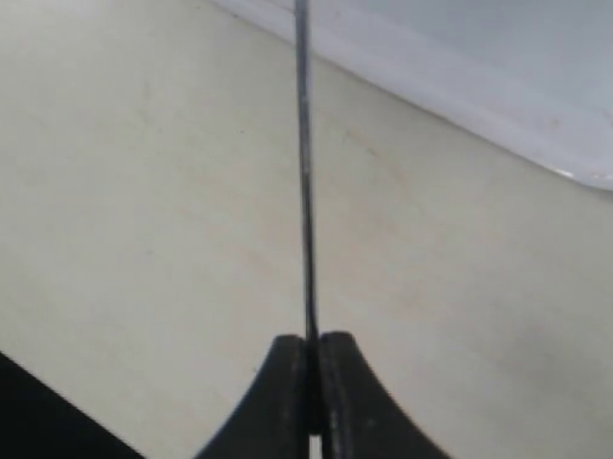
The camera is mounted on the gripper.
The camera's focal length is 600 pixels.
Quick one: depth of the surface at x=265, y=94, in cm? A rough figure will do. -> 20 cm
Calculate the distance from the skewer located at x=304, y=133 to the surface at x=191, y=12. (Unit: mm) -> 57 mm
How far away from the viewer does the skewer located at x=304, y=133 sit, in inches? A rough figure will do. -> 8 in
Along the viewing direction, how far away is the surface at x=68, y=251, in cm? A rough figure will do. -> 23 cm
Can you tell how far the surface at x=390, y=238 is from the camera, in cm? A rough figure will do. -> 20 cm
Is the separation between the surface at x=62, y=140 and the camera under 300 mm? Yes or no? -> Yes
